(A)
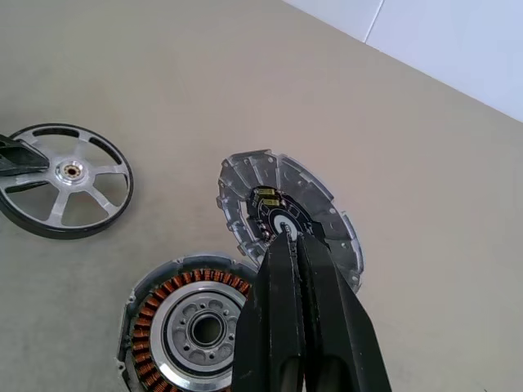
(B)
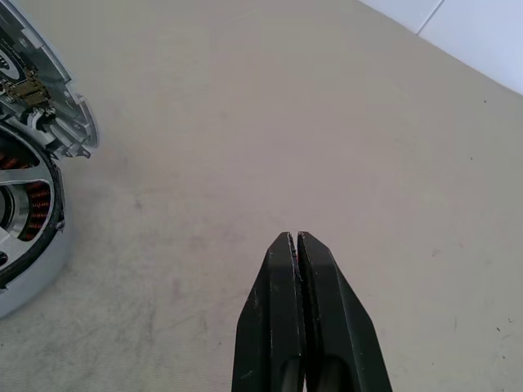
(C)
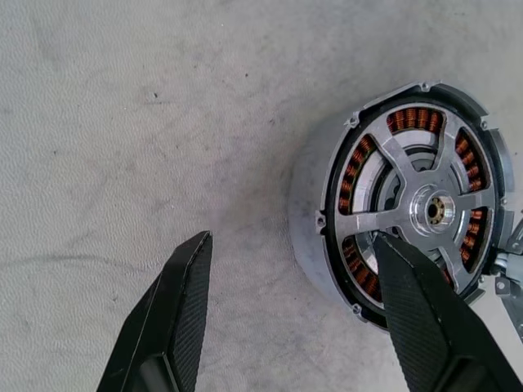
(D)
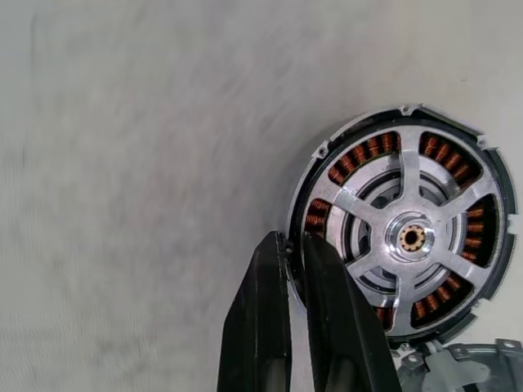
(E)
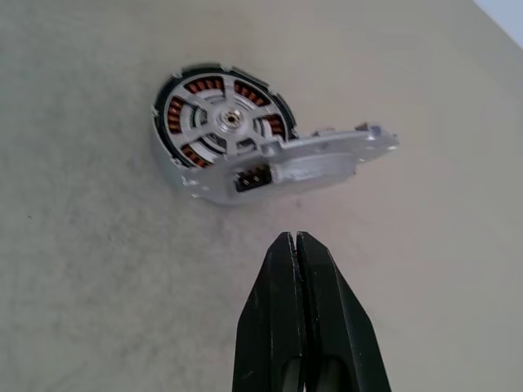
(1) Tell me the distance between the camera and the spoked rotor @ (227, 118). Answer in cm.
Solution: 17.5 cm
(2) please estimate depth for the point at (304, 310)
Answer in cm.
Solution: 7.1 cm
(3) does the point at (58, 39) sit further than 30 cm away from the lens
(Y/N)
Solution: N
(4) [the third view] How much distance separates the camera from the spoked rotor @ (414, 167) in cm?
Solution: 11.3 cm
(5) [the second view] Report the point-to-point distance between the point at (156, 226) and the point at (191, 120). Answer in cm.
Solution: 9.6 cm
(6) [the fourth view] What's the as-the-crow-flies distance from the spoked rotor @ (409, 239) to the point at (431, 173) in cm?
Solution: 2.3 cm
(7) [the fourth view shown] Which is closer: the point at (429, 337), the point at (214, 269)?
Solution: the point at (429, 337)
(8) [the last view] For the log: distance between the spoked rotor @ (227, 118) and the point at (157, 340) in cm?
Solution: 11.3 cm
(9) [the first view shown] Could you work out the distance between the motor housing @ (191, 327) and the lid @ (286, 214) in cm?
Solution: 7.7 cm
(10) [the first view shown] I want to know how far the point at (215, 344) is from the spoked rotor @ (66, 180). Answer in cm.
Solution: 15.5 cm
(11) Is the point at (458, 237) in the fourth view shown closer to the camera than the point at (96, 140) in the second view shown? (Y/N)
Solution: Y
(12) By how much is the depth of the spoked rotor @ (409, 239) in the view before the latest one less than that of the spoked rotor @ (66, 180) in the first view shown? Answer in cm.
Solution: 12.6 cm
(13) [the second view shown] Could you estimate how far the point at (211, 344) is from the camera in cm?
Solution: 16.9 cm
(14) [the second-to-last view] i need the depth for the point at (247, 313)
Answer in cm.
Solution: 6.7 cm
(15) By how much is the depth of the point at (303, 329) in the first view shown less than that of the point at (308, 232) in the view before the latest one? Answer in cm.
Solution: 3.1 cm
